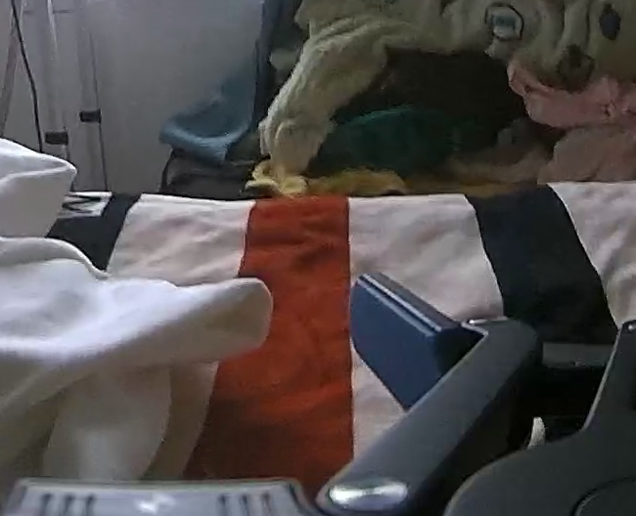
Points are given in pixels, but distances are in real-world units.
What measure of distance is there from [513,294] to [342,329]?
14.0 centimetres

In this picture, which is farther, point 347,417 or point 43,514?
point 347,417

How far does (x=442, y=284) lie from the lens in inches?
22.82

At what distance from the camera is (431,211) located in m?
0.678

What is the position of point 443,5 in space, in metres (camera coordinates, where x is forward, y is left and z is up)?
(1.409, -0.269, 0.498)

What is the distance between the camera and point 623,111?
48.34 inches

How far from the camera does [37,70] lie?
5.176ft

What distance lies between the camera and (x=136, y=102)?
5.573 feet

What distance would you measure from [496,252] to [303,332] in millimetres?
193

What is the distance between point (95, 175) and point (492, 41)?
974mm

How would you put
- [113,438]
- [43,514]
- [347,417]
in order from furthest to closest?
1. [347,417]
2. [113,438]
3. [43,514]

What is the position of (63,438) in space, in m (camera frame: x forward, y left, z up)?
(0.331, 0.118, -0.091)

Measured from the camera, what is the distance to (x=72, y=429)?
0.334 meters

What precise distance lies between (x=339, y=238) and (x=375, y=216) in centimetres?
5.0

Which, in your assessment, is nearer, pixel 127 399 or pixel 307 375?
pixel 127 399

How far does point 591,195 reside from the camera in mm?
680

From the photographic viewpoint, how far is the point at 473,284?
57.9cm

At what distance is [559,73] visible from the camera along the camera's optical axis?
50.61 inches

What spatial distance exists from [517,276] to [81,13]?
1368 mm

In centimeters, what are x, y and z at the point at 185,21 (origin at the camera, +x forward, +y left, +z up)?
(166.5, 31.2, 56.6)

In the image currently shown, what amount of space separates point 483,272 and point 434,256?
4.8 cm

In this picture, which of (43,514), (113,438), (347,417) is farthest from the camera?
(347,417)
